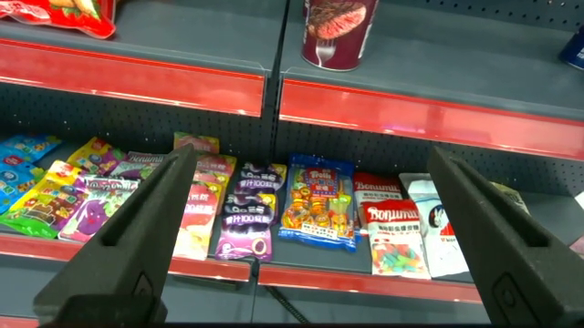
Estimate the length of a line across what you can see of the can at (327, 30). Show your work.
Actual size ≈ 6.1 cm
Endpoints: (305, 28), (367, 36)
Size in the image = sqrt((367 - 305)^2 + (36 - 28)^2) = 63 px
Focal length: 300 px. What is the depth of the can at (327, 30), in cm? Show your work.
Distance = focal length * actual size / size in the image = 300 * 6.1 / 63 = 29.0 cm
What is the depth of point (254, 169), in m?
0.734
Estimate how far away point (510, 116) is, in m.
0.296
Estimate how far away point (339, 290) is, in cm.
61.6
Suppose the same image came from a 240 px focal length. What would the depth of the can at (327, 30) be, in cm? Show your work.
Distance = focal length * actual size / size in the image = 240 * 6.1 / 63 = 23.2 cm
